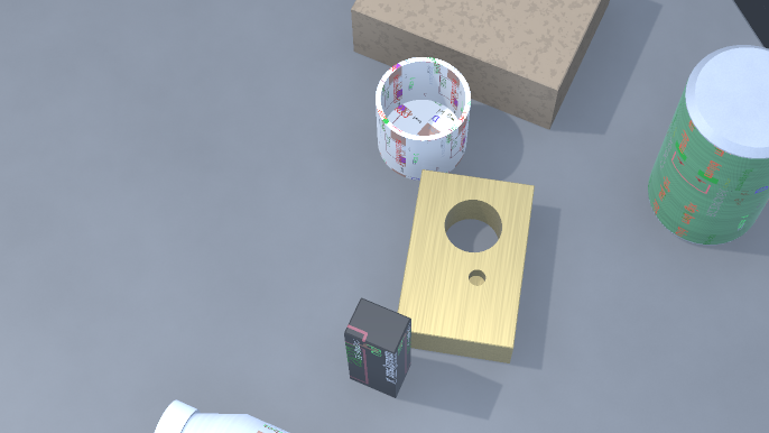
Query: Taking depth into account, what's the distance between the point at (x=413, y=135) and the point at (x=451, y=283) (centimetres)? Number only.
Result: 8.6
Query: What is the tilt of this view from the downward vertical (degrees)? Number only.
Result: 24
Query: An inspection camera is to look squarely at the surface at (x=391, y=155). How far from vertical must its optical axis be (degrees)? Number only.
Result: 90
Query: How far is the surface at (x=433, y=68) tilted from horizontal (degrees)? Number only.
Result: 89
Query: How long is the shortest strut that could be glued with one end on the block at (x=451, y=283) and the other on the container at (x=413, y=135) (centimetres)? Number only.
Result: 0.6
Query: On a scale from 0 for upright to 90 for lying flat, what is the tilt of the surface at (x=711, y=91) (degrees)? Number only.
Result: 90
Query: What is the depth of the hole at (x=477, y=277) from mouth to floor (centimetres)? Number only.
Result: 1.0
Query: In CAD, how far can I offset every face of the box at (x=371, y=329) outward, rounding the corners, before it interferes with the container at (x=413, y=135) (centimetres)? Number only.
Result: 10.8
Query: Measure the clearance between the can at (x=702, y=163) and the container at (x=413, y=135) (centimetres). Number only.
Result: 11.0
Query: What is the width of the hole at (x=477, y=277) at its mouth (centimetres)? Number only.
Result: 1.0
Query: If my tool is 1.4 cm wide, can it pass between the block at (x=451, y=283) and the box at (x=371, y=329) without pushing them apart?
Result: No
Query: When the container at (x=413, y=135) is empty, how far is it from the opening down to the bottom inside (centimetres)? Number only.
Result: 4.6
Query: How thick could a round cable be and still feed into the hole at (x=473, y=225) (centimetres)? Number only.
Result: 3.3
